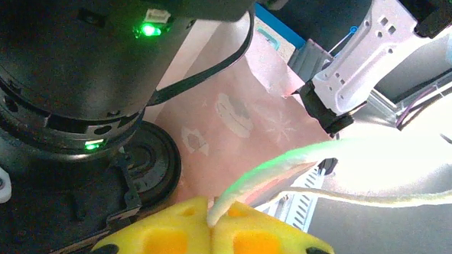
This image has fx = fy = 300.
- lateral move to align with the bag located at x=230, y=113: Right 1.5 centimeters.
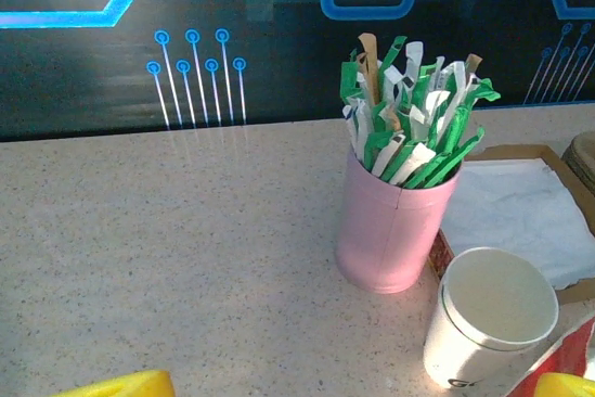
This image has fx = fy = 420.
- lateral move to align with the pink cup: Right 3.5 centimeters.
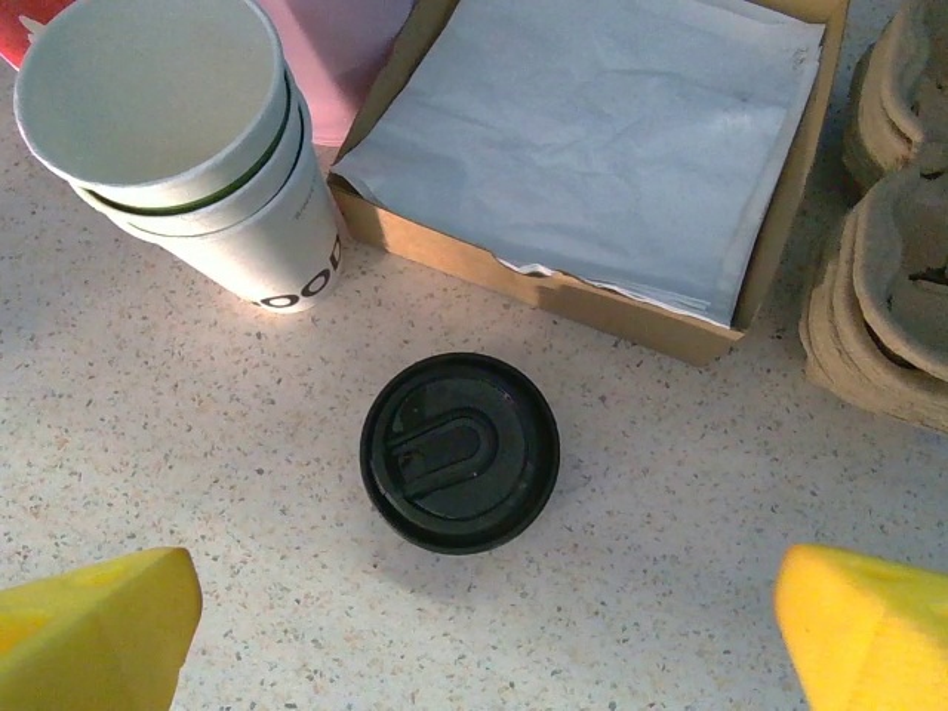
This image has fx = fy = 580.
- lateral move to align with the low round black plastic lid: Left 0.8 centimeters.
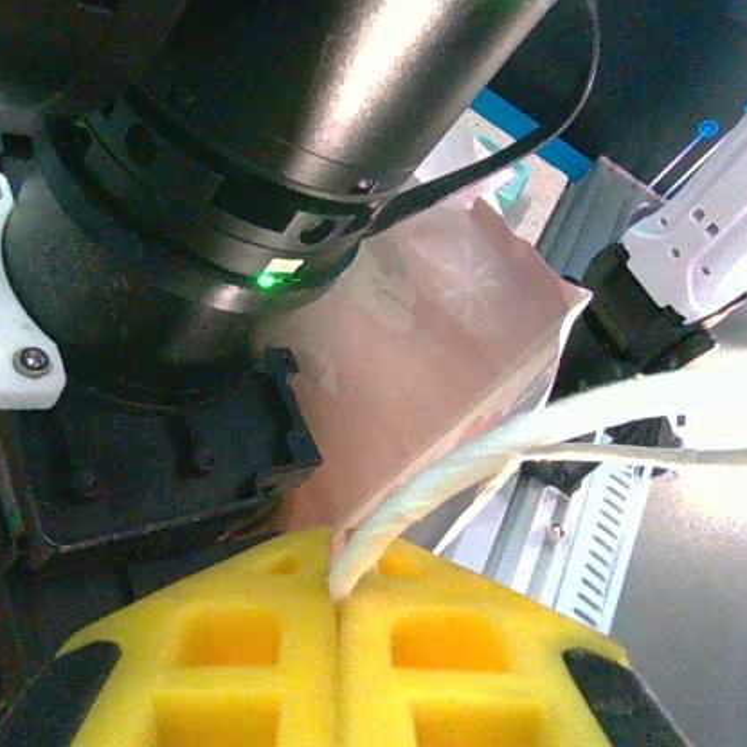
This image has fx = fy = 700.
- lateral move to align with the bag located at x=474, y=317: Right 4.3 centimeters.
